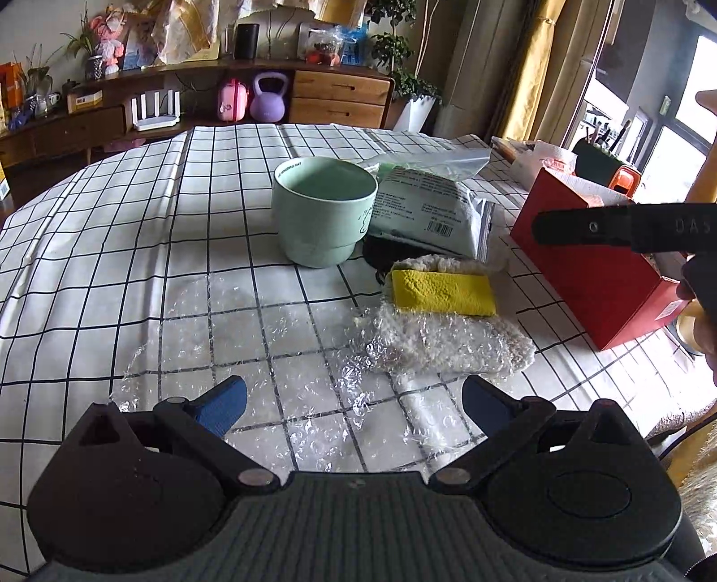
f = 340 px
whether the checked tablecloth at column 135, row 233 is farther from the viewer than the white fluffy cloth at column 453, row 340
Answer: Yes.
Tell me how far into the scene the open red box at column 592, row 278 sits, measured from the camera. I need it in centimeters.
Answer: 29.8 cm.
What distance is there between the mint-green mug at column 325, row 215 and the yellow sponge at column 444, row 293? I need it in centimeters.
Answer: 11.3 cm.
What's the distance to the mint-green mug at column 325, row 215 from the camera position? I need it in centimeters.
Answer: 24.4 cm.
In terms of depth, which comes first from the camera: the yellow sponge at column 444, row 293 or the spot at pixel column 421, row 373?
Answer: The spot at pixel column 421, row 373.
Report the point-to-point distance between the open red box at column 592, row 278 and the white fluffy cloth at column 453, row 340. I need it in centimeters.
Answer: 19.7 cm.
